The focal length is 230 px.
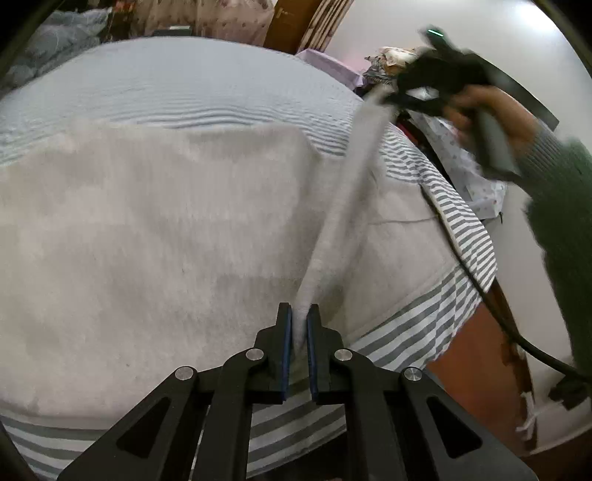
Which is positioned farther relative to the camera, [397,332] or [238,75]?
[238,75]

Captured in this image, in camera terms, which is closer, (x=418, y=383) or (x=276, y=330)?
(x=418, y=383)

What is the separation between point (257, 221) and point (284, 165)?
0.294 ft

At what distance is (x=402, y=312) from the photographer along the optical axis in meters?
0.20

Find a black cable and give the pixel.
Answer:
(477, 289)

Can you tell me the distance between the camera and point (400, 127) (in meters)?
1.46

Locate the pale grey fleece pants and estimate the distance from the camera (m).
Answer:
(155, 229), 0.144 m

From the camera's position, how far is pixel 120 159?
157mm

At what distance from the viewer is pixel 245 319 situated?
0.14 meters

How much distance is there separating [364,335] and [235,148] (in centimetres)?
21.9

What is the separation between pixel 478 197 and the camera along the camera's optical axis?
0.99 metres

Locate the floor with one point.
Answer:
(477, 363)

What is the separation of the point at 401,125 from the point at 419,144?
0.739ft

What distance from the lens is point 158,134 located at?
188 millimetres

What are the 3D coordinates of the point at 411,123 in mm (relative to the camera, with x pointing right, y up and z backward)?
(872, 944, -1352)

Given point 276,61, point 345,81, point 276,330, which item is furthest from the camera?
point 345,81

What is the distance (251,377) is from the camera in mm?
70

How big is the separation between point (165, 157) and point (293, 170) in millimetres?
136

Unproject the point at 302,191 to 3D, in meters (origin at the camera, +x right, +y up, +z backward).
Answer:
(0.008, 0.060, -0.230)

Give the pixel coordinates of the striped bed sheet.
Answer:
[192,85]

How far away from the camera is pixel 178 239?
5.84 inches
